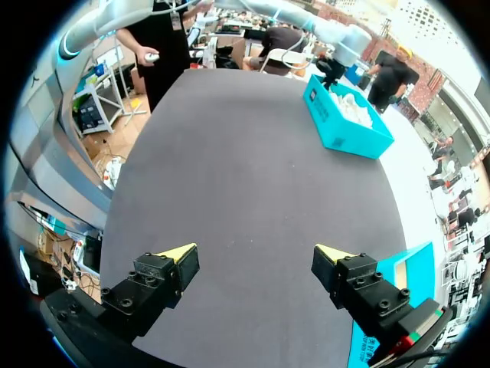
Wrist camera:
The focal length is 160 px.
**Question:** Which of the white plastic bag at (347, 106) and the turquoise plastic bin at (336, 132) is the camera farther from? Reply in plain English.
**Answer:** Between the turquoise plastic bin at (336, 132) and the white plastic bag at (347, 106), the one that lies farther from the camera is the white plastic bag.

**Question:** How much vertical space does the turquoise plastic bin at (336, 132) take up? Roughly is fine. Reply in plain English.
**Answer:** In this pose, the height of the turquoise plastic bin at (336, 132) is 0.14m.

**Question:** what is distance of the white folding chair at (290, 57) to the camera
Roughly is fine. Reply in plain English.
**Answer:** The distance from the camera to the white folding chair at (290, 57) is 1.30m.

